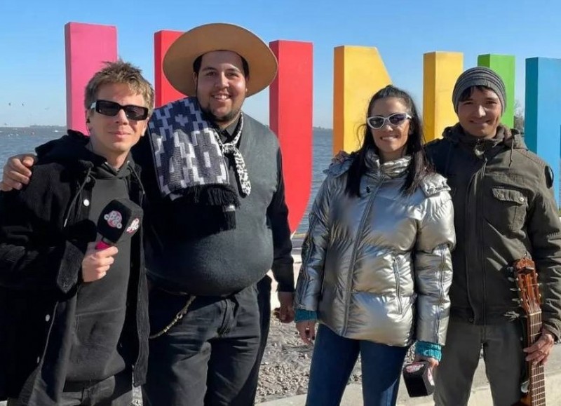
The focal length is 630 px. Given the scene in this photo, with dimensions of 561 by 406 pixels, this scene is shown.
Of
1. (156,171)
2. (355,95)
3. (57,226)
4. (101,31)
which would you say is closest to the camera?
(57,226)

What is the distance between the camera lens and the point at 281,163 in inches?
130

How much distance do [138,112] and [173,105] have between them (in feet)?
1.79

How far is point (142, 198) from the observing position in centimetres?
257

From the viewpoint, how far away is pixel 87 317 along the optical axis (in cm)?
233

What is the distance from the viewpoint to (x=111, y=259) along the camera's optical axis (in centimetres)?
224

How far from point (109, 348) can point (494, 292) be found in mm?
1829

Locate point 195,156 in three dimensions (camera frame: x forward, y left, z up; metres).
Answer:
(2.82, 0.38, 0.21)

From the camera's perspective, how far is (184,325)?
283cm

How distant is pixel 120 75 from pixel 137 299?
891 mm

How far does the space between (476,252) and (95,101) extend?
188 centimetres

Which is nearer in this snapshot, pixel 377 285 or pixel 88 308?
pixel 88 308

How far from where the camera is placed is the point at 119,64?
8.09 ft

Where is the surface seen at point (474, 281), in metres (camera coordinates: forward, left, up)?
(3.05, -0.95, -0.38)

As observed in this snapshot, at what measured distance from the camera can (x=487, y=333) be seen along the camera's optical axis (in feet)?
10.2

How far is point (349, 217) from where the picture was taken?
290 cm

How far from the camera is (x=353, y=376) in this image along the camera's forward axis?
456cm

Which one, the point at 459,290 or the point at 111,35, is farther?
the point at 111,35

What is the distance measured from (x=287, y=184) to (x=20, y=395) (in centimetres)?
470

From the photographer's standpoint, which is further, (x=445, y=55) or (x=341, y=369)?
(x=445, y=55)

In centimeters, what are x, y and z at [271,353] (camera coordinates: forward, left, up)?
(507, 7, -122)

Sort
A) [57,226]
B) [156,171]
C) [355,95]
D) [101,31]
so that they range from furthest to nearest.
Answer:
[355,95]
[101,31]
[156,171]
[57,226]

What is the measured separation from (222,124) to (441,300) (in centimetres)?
131
